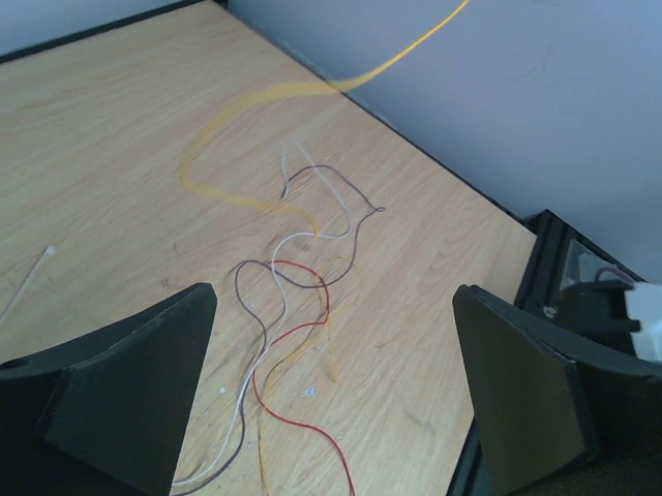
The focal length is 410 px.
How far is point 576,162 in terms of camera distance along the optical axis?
629mm

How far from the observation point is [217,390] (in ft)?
1.235

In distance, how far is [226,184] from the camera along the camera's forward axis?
20.02 inches

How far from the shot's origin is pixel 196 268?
43.5 cm

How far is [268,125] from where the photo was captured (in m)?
0.591

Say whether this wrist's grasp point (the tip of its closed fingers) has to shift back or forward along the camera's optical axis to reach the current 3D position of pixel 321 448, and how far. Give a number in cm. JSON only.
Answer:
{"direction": "forward", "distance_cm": 22.9}

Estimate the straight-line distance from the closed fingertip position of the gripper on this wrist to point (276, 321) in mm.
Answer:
294

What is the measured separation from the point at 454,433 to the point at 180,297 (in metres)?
0.399

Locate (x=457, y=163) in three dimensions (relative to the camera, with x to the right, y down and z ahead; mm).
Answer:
(230, -156, 737)

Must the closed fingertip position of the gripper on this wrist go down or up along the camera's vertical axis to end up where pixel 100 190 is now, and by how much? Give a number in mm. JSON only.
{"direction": "up", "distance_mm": 83}

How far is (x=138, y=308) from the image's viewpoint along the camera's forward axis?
392 millimetres

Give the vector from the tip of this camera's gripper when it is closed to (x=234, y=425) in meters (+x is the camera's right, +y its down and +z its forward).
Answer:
(-0.082, 0.142, 0.215)

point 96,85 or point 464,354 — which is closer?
point 464,354

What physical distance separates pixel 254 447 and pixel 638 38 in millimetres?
648

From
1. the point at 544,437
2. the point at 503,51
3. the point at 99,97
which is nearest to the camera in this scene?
the point at 544,437

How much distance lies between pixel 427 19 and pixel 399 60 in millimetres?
79

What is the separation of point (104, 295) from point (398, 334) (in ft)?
1.033

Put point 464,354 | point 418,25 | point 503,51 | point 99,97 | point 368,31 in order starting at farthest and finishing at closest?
point 368,31, point 418,25, point 503,51, point 99,97, point 464,354

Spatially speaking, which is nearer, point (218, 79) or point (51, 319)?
point (51, 319)

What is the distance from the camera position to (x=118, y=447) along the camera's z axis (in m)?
0.085

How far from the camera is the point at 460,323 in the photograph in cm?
14.0

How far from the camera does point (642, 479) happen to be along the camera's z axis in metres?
0.062

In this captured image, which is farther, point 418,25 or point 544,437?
point 418,25

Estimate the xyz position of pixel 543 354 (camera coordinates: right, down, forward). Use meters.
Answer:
(0.044, 0.022, 0.084)

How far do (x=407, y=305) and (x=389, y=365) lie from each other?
8.4 centimetres

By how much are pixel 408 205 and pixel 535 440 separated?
0.527m

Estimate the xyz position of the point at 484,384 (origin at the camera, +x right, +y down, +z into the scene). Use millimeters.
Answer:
(45, 40, 118)
